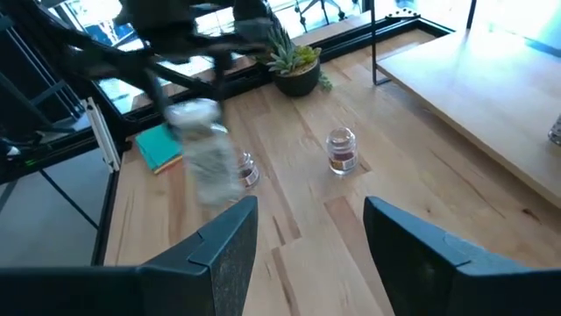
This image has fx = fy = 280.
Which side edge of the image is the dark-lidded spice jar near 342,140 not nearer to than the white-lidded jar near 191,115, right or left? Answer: left
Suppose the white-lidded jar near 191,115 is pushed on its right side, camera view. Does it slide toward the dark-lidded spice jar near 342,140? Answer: no
